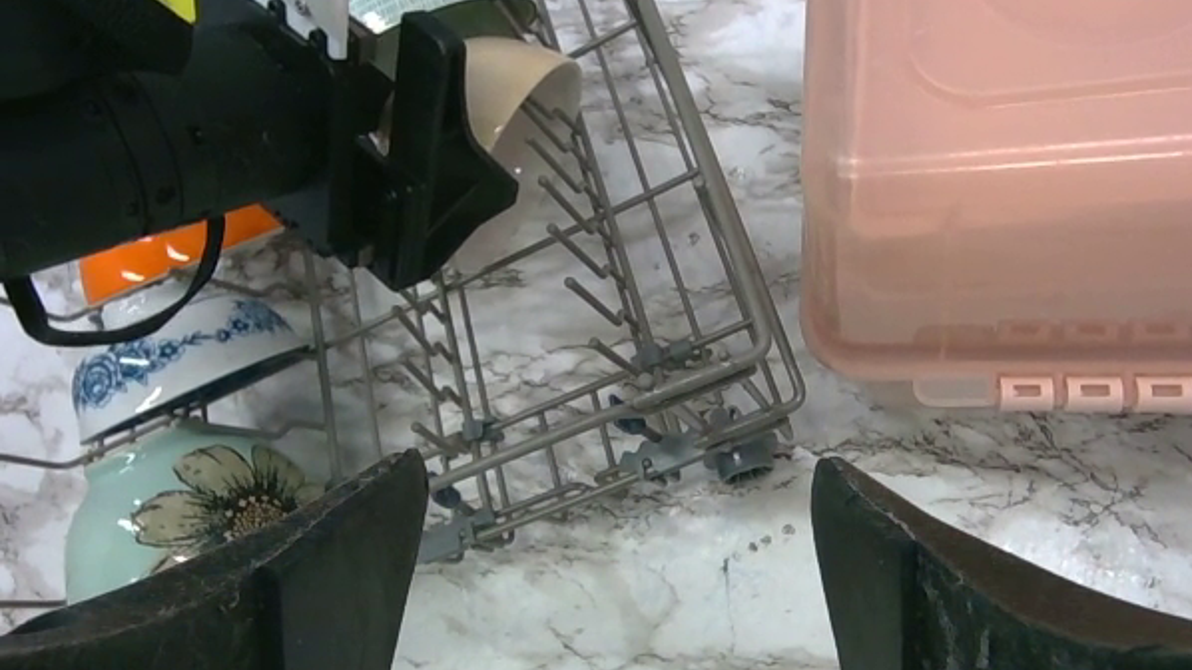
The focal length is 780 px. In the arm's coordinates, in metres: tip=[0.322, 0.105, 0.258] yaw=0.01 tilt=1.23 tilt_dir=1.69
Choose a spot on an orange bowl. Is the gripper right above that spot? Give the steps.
Orange bowl: at (126, 268)
Going straight down, the gripper lands at: (796, 582)
Gap right in the image ≈ -0.309 m
Gap up in the image ≈ 0.156 m
Image right, in the arm's axes = (cos(yaw), sin(yaw)) = (cos(0.01), sin(0.01)) = (1.000, 0.010)
Image up, in the arm's axes = (-sin(yaw), cos(yaw)) = (-0.010, 1.000)
Move = gap right × image right + gap up × image up = -0.309 × (1.000, 0.010) + 0.156 × (-0.010, 1.000) = (-0.311, 0.153) m
Target = tip + move = (0.322, 0.105) + (-0.311, 0.153) = (0.011, 0.258) m
Length of the move = √((-0.311)² + 0.153²) = 0.347 m
Lined up (within 0.02 m)? 0.347 ≥ 0.02, so no
